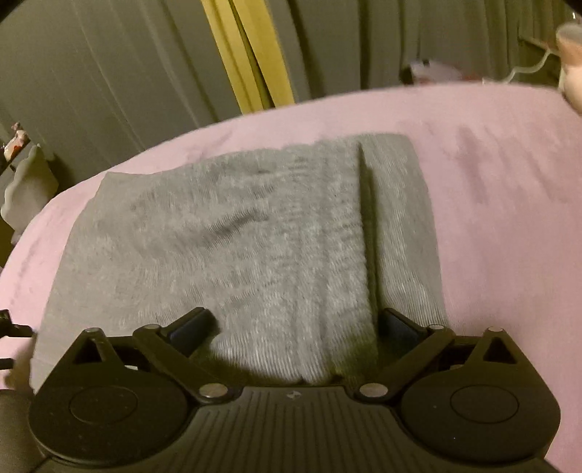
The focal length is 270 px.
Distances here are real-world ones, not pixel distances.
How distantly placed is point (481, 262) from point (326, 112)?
266mm

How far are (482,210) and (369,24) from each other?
107.2 cm

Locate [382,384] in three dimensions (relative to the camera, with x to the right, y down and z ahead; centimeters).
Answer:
(2.2, 3.3, 6.1)

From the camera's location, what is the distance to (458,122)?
0.237 metres

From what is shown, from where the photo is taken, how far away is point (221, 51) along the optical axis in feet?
2.742

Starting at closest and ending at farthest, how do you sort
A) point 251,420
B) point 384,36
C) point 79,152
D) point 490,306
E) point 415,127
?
point 251,420 → point 490,306 → point 415,127 → point 384,36 → point 79,152

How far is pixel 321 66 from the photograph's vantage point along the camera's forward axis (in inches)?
36.19

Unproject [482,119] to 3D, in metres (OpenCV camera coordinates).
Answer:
(0.215, -0.151, 0.229)

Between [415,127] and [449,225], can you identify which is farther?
[415,127]

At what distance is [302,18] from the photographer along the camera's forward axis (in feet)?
2.500

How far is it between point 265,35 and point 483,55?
931 millimetres

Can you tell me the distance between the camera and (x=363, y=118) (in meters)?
0.285

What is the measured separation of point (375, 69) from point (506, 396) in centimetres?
122.3

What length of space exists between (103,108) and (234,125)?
110.3cm

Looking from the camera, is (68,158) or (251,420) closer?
(251,420)

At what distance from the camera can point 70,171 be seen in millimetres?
1165

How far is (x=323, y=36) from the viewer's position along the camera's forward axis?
0.821 metres

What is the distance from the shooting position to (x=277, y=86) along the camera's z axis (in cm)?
98.2

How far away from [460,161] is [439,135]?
0.045 metres

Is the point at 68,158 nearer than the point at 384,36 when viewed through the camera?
No

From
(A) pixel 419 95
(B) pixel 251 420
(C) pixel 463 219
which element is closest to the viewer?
(B) pixel 251 420

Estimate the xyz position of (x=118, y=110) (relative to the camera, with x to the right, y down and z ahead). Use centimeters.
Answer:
(-81.9, -66.8, 96.4)

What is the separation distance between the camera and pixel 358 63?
90.2 cm
